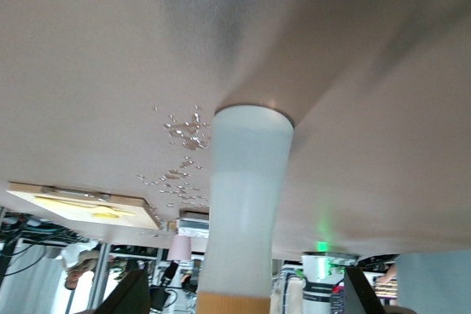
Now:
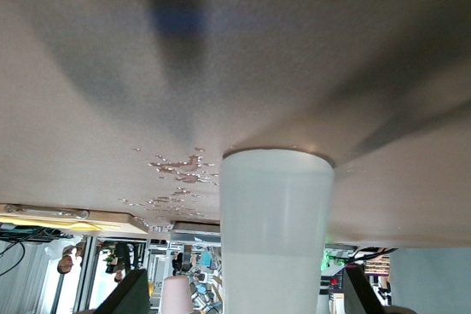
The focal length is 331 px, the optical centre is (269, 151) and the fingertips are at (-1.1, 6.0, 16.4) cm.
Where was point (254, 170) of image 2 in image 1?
[235, 126]
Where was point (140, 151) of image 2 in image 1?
[157, 110]
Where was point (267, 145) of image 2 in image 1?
[244, 101]
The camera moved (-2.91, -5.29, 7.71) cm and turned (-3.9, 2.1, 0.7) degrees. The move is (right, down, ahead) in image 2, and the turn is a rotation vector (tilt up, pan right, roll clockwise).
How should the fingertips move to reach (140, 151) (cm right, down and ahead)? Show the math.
Match in image 1: (157, 110)
Lens distortion: small
With the camera's turn undone = (157, 110) rotated by (3.9, -2.1, -0.7) degrees = (141, 88)
Parallax in y = 88 - 151 = -63 px
Pixels from centre = 88 - 151 = -63 px
Depth = (focal length · move down - pixels from centre · move ahead) / parallax = (331 · (-5.29) - (-63) · 7.71) / (-63) = (-1750.99 - (-485.73)) / (-63) = -1265.26 / (-63) = 20.1 cm
Right of the camera = (x - centre x) · depth / focal length = (140 - 269) · 20.1 / 331 = -7.8 cm
Down from the camera = (y - centre y) · depth / focal length = (151 - 151) · 20.1 / 331 = 0.0 cm
From the fingertips = (right, down, depth) - fingertips = (-7.8, 0.0, 20.1) - (-1.1, 6.0, 16.4) = (-6.7, -6.0, 3.7) cm
If I closed now, would that point be between the fingertips? no
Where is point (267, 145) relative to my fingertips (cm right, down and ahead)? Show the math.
Match in image 1: (244, 101)
Lens distortion: small
With the camera's turn undone = (244, 101) rotated by (3.9, -2.1, -0.7) degrees = (231, 78)
Parallax in y = 78 - 145 = -67 px
Pixels from centre = 78 - 151 = -73 px
Depth = (focal length · move down - pixels from centre · move ahead) / parallax = (331 · (-5.29) - (-73) · 7.71) / (-67) = (-1750.99 - (-562.83)) / (-67) = -1188.16 / (-67) = 17.7 cm
Right of the camera = (x - centre x) · depth / focal length = (267 - 269) · 17.7 / 331 = -0.1 cm
Down from the camera = (y - centre y) · depth / focal length = (145 - 151) · 17.7 / 331 = -0.3 cm
From the fingertips = (right, down, depth) - fingertips = (-0.1, -0.3, 17.7) - (-1.1, 6.0, 16.4) = (1.0, -6.3, 1.3) cm
If I closed now, would that point be between the fingertips? no
